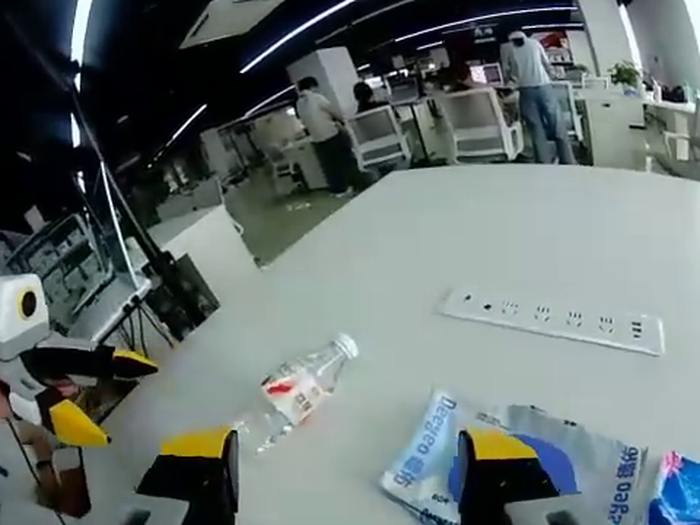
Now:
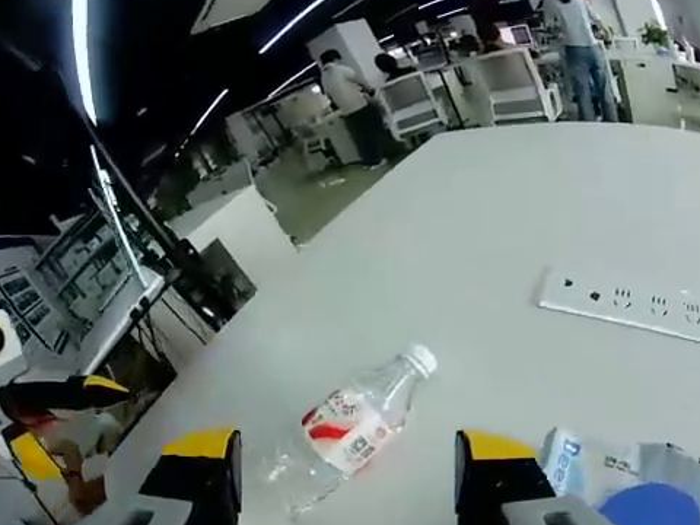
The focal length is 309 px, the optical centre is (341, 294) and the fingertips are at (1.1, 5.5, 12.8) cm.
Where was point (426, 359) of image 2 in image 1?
[349, 345]
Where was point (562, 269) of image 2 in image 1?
[466, 286]
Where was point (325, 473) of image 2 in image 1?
[277, 421]
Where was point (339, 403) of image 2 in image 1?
[286, 369]
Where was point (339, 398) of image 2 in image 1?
[287, 367]
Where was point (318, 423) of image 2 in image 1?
[272, 384]
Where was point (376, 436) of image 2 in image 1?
[312, 394]
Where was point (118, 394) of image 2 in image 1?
[145, 368]
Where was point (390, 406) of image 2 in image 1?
[322, 373]
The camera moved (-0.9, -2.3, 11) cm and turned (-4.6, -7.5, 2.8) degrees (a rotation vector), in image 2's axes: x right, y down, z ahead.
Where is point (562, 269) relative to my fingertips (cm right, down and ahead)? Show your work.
Match in image 1: (466, 286)
Lens distortion: too large to triangulate
Depth by eye: about 25.7 cm
Right of the camera: about 22.7 cm
Down from the camera: about -2.6 cm
Offset = (right, down, depth) - fingertips = (22.7, -2.6, 25.7) - (1.1, 5.5, 12.8) = (21.6, -8.1, 12.9) cm
Between the fingers? no
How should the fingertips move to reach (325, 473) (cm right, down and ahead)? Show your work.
Match in image 1: (277, 421)
Lens distortion: too large to triangulate
Depth by eye: about 20.3 cm
Right of the camera: about -1.2 cm
Down from the camera: about 13.4 cm
Offset = (right, down, depth) - fingertips = (-1.2, 13.4, 20.3) - (1.1, 5.5, 12.8) = (-2.3, 7.9, 7.5) cm
Between the fingers? no
